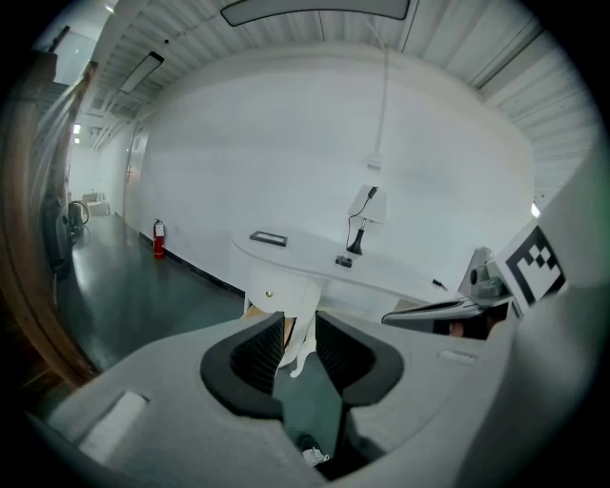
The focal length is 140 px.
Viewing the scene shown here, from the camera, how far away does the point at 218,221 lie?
114.2 centimetres

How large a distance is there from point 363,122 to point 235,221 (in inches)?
47.46

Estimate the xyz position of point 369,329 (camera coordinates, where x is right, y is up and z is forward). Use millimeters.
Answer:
(40, -53, 76)

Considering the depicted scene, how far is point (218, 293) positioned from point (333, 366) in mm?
1453

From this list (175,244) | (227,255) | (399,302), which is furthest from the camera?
(175,244)

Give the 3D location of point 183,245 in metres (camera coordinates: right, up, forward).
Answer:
(-1.317, -0.033, 1.311)

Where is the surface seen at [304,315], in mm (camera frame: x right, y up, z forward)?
(3, -331, 615)

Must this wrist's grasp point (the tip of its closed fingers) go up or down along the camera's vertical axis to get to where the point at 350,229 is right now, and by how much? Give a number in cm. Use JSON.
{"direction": "up", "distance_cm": 14.1}

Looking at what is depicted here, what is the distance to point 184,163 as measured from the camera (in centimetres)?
113.1

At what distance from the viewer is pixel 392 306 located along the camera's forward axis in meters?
0.95

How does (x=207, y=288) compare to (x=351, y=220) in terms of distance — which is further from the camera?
(x=207, y=288)

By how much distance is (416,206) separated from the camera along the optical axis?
0.81 metres

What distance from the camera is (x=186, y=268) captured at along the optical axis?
1.36m

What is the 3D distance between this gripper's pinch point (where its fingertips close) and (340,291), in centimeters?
99.0

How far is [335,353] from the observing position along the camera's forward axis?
0.262ft

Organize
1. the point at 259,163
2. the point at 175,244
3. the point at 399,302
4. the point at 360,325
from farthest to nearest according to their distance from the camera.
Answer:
the point at 175,244, the point at 259,163, the point at 399,302, the point at 360,325

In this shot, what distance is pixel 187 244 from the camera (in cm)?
129.3

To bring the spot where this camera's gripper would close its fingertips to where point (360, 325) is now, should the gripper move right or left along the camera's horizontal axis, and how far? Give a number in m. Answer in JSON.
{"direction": "right", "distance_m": 0.029}

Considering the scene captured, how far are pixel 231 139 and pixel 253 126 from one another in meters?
0.22

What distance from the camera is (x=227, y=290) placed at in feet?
4.16

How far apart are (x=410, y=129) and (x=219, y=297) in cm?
203.7

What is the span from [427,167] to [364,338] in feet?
3.93

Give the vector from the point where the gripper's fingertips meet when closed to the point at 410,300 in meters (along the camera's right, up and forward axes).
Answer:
(0.356, -0.146, 0.297)

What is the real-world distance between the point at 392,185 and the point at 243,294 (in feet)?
4.87

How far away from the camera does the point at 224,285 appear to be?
49.68 inches

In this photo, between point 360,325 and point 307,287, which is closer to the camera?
point 360,325

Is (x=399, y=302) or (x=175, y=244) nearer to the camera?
(x=399, y=302)
